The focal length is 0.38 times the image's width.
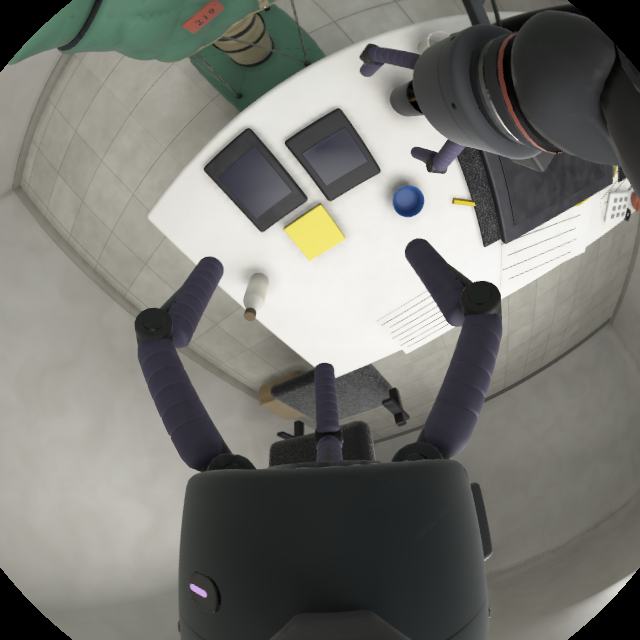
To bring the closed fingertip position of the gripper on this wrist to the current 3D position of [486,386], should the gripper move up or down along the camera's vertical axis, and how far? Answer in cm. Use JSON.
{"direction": "down", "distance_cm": 2.7}

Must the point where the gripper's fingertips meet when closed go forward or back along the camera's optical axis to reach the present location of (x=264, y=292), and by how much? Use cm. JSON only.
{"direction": "forward", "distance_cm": 42.5}

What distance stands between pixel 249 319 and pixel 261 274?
0.14m

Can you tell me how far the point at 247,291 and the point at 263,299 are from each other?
0.04 metres

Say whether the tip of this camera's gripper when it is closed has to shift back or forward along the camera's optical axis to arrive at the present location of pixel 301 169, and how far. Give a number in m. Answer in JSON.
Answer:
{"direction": "forward", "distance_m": 0.294}

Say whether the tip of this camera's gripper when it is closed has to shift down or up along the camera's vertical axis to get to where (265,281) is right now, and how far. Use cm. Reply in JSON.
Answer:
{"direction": "up", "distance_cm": 8.4}

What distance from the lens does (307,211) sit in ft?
1.58

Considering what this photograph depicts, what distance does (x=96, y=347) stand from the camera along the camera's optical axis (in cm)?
114.9

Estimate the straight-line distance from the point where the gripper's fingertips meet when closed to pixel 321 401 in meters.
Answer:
0.06

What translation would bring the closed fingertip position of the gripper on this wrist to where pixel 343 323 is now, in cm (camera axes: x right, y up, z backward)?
(7.1, -2.0, -59.2)

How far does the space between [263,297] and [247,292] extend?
38 mm

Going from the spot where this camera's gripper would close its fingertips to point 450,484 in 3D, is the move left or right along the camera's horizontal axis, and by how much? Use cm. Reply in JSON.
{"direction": "right", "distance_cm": 2.6}

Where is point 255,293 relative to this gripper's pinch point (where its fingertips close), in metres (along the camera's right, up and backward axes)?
(-0.142, 0.049, -0.397)

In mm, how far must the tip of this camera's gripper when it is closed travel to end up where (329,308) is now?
551

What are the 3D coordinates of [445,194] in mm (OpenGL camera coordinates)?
(286, 286, -454)

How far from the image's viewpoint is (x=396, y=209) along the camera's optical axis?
18.17 inches

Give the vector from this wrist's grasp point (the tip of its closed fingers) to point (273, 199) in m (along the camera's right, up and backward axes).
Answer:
(-0.093, 0.236, -0.319)

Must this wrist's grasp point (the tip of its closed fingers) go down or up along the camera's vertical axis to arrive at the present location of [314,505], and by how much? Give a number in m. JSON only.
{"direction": "down", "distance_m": 0.037}

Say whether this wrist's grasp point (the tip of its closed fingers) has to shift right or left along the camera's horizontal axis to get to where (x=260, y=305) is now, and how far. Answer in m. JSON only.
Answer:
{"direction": "left", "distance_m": 0.132}

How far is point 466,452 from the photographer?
280.9 centimetres
